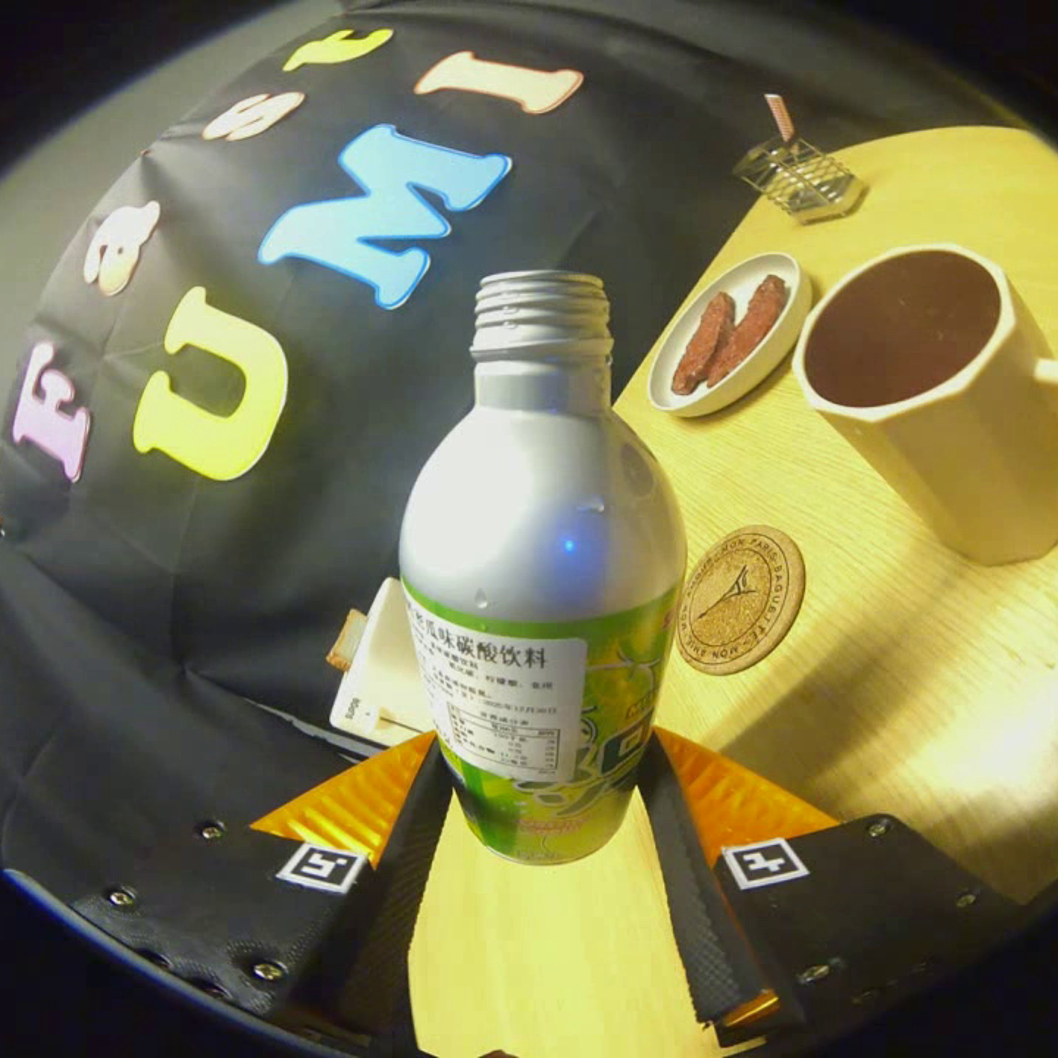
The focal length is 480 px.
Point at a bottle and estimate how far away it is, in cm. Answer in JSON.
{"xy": [541, 559], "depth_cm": 7.7}
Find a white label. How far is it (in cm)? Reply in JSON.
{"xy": [495, 706], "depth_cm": 9.1}
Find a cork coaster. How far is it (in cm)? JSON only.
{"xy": [741, 600], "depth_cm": 26.4}
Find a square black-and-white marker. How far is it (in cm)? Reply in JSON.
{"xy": [324, 866], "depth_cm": 6.2}
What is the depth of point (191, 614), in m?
0.696
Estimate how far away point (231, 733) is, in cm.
68.2
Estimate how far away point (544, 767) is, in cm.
9.9
